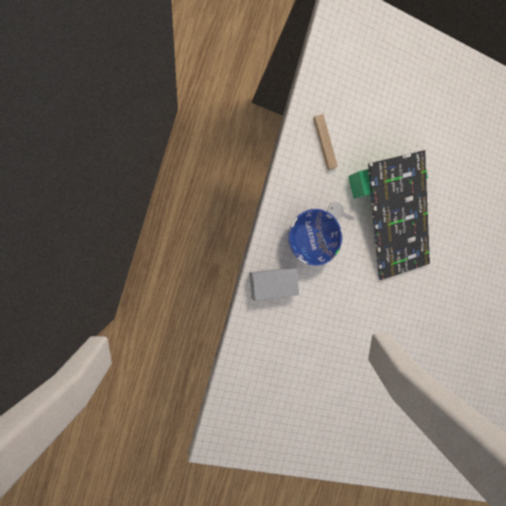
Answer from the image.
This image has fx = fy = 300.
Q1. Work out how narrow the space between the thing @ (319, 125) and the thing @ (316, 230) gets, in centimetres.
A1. 7.8

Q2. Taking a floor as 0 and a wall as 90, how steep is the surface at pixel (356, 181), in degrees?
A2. 89

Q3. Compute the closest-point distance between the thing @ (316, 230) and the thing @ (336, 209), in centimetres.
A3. 2.0

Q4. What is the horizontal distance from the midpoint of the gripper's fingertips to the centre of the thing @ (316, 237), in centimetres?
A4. 18.5

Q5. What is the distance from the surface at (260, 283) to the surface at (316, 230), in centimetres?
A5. 13.2

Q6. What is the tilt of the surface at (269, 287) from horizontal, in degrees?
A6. 0

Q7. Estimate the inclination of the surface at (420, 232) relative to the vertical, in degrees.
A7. 77

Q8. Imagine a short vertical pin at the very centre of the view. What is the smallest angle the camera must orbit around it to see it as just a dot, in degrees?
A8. 12

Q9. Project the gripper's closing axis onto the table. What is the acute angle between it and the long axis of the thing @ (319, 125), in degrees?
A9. 73

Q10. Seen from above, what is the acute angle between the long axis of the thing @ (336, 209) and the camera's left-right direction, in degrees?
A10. 22

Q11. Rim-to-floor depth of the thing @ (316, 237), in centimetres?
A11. 3.0

